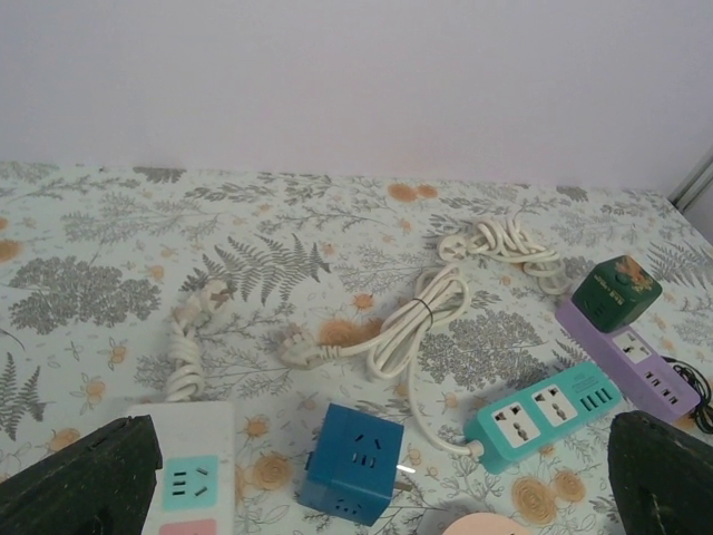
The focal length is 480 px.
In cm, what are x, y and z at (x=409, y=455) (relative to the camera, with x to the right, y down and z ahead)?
(4.5, 15.8, 40.6)

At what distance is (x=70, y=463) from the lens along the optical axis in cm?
7.3

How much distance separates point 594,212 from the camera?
2.409 feet

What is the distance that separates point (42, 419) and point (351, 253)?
327mm

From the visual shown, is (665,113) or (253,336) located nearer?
(253,336)

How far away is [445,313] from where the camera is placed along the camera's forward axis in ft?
1.669

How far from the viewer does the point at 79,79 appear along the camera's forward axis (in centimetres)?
49.4

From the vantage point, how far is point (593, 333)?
51.6cm

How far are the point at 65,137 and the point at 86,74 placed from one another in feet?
0.280

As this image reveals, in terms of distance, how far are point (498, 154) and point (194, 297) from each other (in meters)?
0.467

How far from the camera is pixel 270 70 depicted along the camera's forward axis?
1.731 ft

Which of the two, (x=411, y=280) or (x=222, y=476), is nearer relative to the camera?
(x=222, y=476)

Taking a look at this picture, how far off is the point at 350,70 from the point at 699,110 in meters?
0.547

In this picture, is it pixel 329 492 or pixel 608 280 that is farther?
pixel 608 280

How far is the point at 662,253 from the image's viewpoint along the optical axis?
69.6 centimetres

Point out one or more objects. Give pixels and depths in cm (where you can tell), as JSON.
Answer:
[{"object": "blue cube socket", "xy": [351, 463], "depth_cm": 33.1}, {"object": "teal strip", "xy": [548, 410], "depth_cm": 42.9}, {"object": "white plug", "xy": [300, 352], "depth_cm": 42.2}, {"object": "bundled white cable", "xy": [429, 317]}]

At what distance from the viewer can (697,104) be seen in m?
0.693

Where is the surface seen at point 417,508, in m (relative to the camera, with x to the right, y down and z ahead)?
(0.048, 0.189, 0.377)
